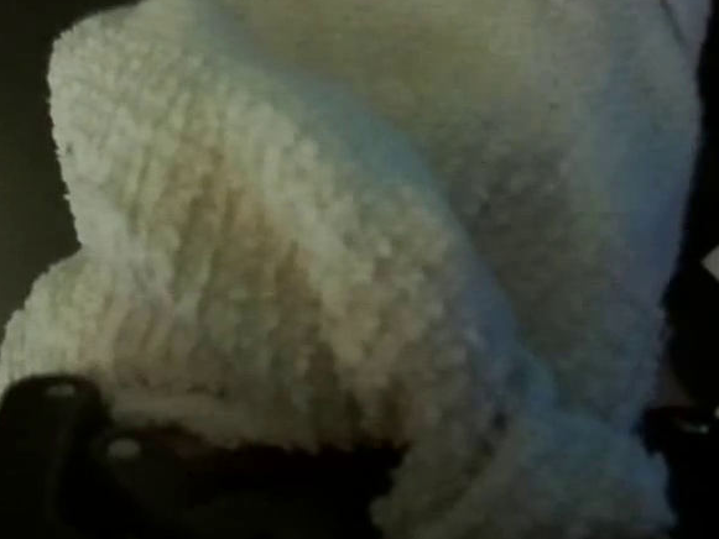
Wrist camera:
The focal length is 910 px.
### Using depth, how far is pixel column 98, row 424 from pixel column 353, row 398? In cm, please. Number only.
3.4

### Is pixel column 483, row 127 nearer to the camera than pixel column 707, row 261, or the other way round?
pixel column 483, row 127

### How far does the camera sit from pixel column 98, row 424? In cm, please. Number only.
11.7

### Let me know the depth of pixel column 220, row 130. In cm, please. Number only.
11.9

